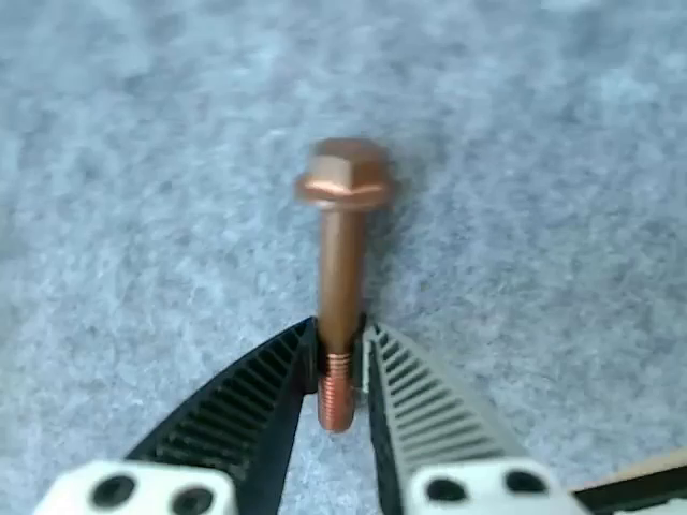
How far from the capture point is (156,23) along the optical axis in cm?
8.8

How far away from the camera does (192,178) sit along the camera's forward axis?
3.97 inches

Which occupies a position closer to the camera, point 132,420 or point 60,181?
point 60,181

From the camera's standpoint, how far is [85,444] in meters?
0.133

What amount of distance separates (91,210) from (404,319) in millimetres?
74

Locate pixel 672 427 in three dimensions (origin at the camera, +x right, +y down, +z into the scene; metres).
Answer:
(0.087, 0.045, 0.128)

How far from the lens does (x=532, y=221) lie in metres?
0.104

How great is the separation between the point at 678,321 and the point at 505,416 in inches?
1.86

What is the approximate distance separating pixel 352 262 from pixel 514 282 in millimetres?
38

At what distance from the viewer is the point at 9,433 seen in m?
0.132

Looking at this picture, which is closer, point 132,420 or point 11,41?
point 11,41

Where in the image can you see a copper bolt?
(340, 247)

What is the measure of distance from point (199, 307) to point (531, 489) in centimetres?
7.8

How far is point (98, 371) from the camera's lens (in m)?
0.123

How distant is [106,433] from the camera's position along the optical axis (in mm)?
132

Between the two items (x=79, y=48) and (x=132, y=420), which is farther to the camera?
(x=132, y=420)

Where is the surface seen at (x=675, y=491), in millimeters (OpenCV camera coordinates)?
(96, 68, 138)

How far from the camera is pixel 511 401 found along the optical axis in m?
0.126
